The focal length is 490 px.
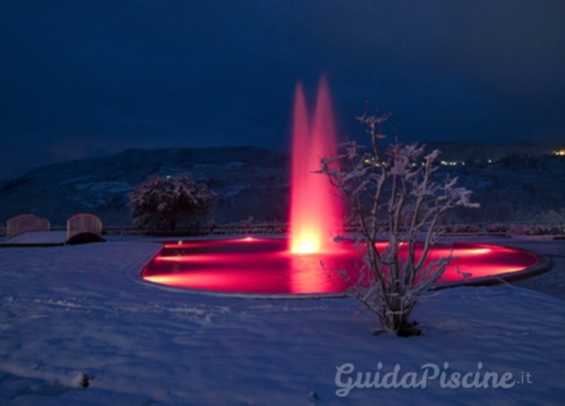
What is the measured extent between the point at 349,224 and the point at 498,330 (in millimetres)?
24755

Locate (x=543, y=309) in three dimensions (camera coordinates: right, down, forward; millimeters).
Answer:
(3256, 1322, 6055)

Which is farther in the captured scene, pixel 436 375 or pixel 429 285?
pixel 429 285

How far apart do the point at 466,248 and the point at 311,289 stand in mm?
11513

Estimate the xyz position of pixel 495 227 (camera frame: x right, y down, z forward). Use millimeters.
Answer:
(11494, 1302, 26219)

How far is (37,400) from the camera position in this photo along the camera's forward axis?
11.5 ft

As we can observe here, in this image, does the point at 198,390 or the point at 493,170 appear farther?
the point at 493,170

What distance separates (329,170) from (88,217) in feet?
67.2

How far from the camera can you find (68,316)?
5832 millimetres

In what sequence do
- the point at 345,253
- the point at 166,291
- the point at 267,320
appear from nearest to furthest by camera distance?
the point at 267,320 → the point at 166,291 → the point at 345,253

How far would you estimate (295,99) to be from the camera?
801 inches

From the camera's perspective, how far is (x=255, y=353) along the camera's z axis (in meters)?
4.35

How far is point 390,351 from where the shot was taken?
4344mm

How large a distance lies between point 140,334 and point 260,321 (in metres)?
1.34

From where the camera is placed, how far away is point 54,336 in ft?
16.3

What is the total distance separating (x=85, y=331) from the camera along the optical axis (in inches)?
203

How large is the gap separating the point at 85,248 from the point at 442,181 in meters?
45.0

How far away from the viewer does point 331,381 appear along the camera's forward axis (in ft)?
12.1

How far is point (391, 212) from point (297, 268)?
24.8 feet

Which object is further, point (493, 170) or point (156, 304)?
point (493, 170)

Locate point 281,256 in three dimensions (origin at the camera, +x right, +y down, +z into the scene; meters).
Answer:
(-0.03, 1.72, 15.69)

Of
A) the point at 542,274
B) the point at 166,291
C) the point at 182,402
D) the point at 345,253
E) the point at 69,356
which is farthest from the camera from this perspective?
the point at 345,253

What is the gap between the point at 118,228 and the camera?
2850 cm
